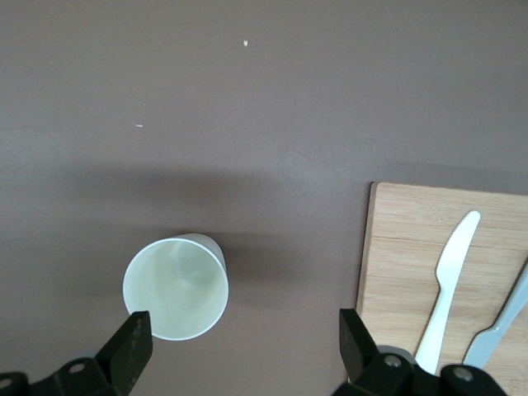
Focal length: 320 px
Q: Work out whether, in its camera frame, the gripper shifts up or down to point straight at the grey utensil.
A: Going by the hand-eye camera, the hand must shift toward the grey utensil down.
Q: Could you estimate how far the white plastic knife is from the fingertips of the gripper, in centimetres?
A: The white plastic knife is located 22.9 cm from the end effector's fingertips.
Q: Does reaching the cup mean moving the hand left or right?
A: For alignment with the cup, the direction of travel is left.
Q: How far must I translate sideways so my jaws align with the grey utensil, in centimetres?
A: Compared with the fingertips, the grey utensil sits off to the side by 24.4 cm right.
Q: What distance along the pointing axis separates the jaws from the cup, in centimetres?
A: The remaining forward travel before the fingers are even with the cup is 12.5 cm.
